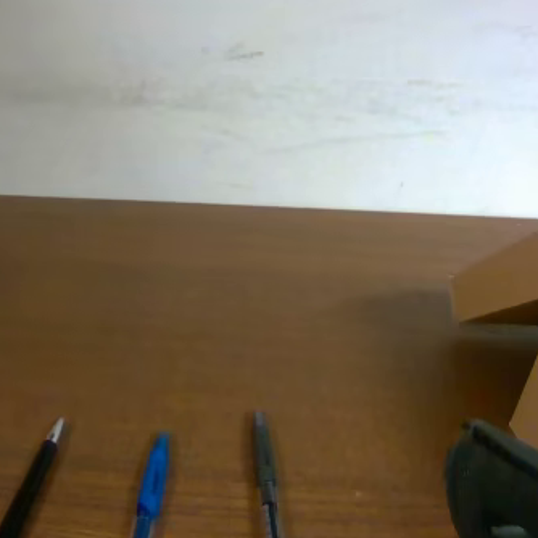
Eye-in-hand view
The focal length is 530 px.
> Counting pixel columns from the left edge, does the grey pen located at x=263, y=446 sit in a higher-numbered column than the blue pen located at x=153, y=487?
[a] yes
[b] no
a
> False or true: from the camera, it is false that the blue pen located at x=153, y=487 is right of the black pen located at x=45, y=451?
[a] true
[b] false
b
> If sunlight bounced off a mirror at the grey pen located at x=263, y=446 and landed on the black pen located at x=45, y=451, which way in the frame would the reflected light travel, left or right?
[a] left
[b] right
a
